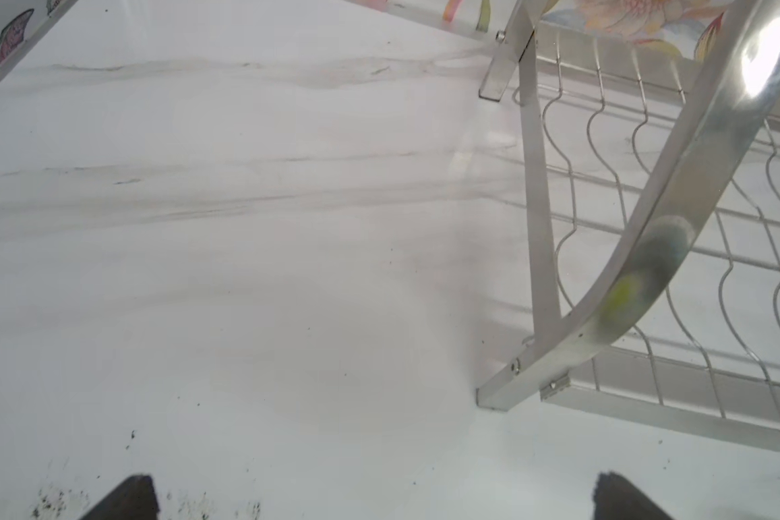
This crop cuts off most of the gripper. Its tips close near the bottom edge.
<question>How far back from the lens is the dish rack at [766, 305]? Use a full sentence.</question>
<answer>The range from the camera to the dish rack is 34.7 centimeters.</answer>
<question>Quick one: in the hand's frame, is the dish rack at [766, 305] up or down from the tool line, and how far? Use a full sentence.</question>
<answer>The up/down move of the end effector in its own frame that lines it up with the dish rack at [766, 305] is 10.6 centimeters down.</answer>
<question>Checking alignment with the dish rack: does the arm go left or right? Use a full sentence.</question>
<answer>In the photo, the dish rack is found to the right of the gripper.</answer>
